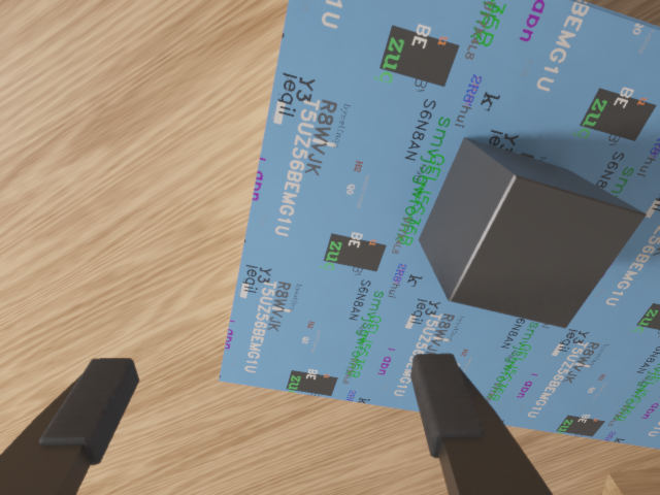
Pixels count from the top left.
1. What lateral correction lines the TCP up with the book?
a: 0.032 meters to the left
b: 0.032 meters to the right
b
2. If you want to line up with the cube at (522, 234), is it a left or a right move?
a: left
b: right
b
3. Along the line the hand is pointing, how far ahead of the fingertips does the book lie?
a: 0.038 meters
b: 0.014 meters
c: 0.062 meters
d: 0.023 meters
c
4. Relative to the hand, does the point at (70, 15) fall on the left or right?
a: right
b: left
b
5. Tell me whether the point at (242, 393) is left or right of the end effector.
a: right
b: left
b
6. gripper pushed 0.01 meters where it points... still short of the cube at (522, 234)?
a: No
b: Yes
b
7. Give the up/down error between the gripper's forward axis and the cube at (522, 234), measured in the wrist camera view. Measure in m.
0.020 meters up
